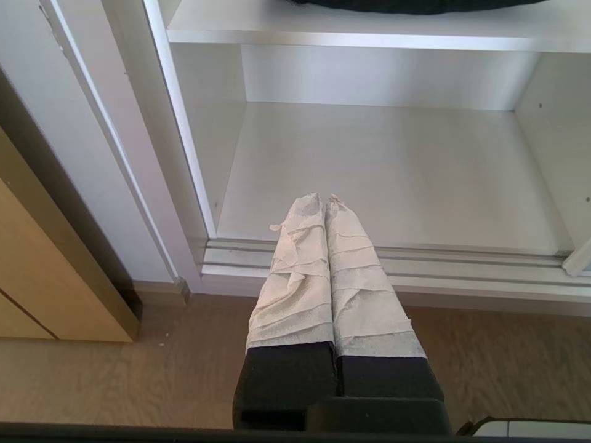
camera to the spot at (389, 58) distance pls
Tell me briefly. The spot at (389, 58) sits 1102 mm from the camera.
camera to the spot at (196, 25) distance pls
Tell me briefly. The spot at (196, 25) sits 537 mm from the camera.
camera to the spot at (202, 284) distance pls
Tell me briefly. The spot at (202, 284) sits 893 mm from the camera.
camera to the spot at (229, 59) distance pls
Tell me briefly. The spot at (229, 59) sits 953 mm from the camera.
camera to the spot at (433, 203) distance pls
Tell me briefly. The spot at (433, 203) sits 984 mm from the camera.
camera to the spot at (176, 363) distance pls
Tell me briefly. The spot at (176, 363) sits 824 mm from the camera.
